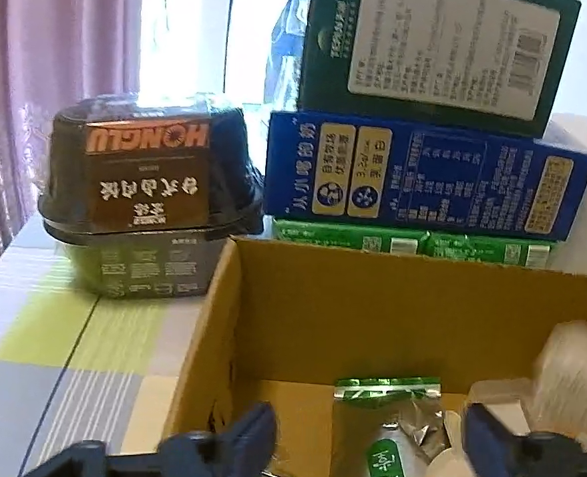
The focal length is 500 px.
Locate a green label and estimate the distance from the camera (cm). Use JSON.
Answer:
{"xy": [374, 467], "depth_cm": 24.7}

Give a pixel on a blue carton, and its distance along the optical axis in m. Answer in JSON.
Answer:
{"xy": [429, 179], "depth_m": 0.389}

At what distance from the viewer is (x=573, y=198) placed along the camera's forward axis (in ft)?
1.291

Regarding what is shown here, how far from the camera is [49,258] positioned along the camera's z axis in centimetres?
50.5

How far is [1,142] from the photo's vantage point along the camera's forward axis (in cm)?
130.3

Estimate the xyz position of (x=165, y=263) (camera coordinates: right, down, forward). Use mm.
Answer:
(-114, 20, 432)

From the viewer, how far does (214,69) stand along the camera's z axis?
1513 mm

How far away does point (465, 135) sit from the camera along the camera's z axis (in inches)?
14.57

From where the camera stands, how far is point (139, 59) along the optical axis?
126.7 cm

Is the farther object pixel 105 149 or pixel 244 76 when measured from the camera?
pixel 244 76

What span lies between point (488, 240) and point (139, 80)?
1155 millimetres

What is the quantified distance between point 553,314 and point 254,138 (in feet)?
0.938

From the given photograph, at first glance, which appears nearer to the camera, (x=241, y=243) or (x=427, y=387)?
(x=241, y=243)

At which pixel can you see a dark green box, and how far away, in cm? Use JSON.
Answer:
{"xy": [436, 33], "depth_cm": 32.9}

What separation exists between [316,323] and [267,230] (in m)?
0.113

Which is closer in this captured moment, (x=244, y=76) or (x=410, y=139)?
(x=410, y=139)

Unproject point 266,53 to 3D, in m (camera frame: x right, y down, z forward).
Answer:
(-0.112, -0.661, 1.707)

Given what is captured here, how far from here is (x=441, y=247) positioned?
41.5cm

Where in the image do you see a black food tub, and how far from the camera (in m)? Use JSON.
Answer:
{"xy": [148, 186], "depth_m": 0.388}

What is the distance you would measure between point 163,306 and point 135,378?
0.300 ft

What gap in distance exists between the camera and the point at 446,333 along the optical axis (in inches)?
13.41
